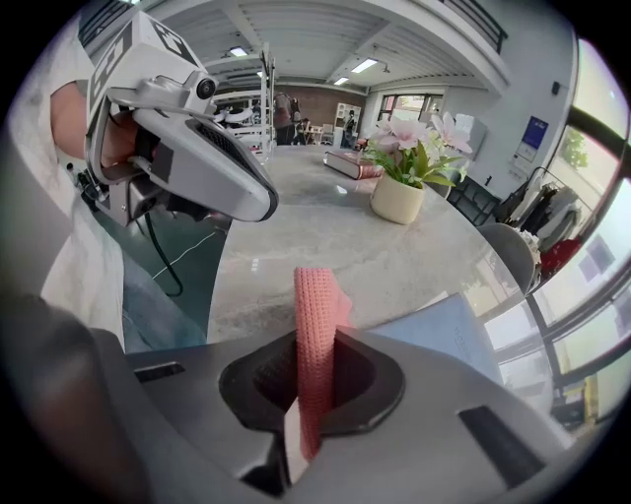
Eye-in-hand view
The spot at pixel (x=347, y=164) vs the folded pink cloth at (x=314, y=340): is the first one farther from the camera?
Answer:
Yes
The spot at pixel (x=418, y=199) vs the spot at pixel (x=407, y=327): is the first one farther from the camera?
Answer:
Yes
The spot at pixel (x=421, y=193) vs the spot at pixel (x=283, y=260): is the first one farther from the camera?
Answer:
Yes
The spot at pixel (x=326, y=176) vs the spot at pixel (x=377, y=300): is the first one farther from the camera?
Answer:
Yes
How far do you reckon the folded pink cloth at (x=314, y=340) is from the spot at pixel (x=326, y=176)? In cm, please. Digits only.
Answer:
43.1
